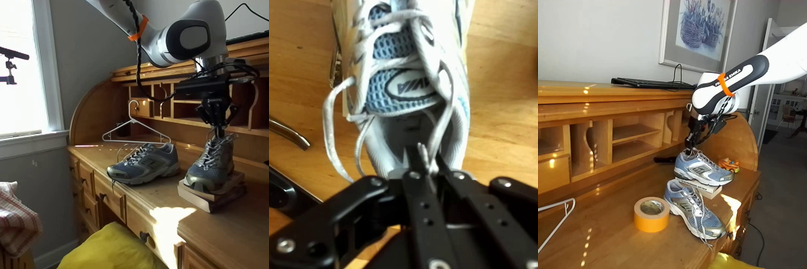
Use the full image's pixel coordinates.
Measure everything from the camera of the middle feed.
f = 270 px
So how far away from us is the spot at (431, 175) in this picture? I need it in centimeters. 15.0 cm
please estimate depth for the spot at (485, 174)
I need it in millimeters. 379 mm
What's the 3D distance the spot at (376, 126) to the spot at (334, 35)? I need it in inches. 6.0 in
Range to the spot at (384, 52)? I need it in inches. 5.9 in
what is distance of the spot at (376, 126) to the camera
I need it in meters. 0.174 m
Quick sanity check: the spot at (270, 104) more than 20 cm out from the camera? yes
